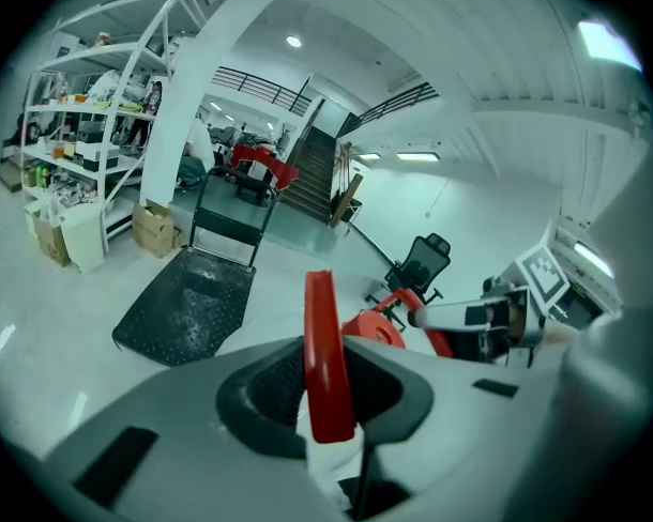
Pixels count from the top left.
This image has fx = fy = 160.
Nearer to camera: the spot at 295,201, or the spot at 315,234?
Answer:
The spot at 315,234, it seems.
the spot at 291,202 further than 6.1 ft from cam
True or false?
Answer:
true
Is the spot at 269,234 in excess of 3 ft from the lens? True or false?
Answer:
true
